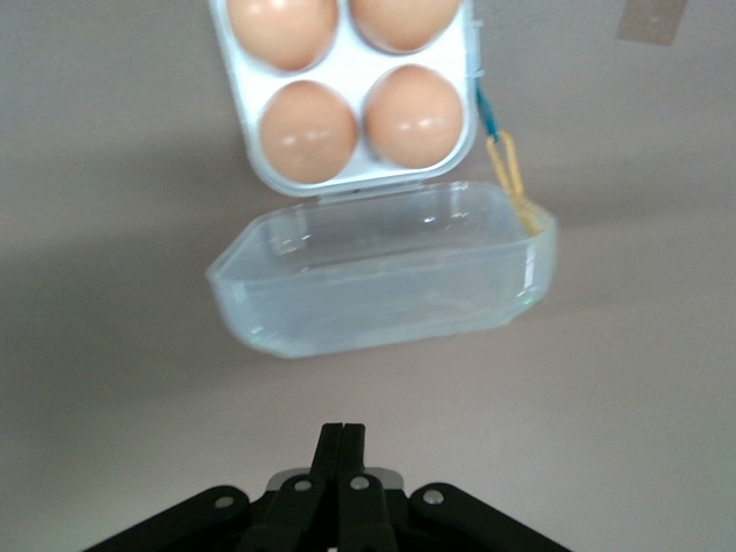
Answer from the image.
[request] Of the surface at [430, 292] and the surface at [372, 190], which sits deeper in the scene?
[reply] The surface at [372, 190].
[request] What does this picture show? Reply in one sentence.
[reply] An open plastic egg carton holding brown eggs lies on a plain greyish surface, with a black gripper at the bottom of the view.
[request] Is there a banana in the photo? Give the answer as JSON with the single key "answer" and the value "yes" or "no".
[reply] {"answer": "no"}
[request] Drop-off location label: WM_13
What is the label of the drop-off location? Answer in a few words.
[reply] WM_13
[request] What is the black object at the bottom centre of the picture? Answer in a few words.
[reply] A robot gripper
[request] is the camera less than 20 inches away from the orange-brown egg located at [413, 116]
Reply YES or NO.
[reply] YES.
